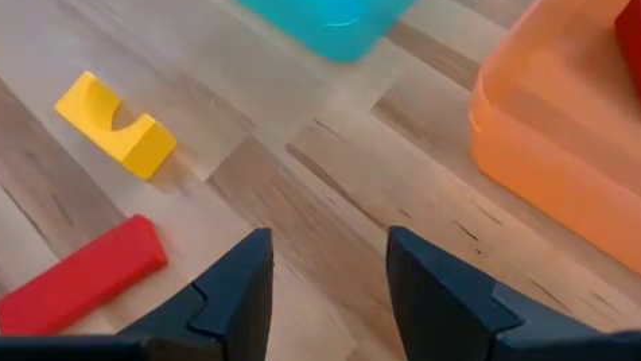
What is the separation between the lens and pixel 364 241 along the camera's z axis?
8.88 inches

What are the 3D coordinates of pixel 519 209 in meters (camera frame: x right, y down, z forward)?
(0.098, 0.014, 0.223)

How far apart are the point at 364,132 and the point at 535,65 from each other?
3.91 inches

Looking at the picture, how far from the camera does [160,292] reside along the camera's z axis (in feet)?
0.75

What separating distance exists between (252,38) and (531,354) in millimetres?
255

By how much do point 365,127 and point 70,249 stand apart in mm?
181

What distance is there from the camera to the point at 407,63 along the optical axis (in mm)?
256

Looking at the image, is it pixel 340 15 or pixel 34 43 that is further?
pixel 34 43

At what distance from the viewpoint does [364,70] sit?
25.7 centimetres

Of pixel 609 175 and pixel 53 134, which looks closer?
pixel 609 175

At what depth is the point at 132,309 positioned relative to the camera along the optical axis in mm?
227

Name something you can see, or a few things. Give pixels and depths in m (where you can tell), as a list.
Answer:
- yellow arch (116, 125)
- red bar (84, 280): 0.220 m

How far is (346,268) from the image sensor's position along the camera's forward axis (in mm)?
222

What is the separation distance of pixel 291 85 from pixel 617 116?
17.3 centimetres

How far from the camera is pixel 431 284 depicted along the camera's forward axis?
7.9 cm

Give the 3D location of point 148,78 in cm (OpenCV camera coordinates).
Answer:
(-11.0, -6.5, 27.2)

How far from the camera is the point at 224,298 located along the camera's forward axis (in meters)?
0.07

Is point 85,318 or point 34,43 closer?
point 85,318
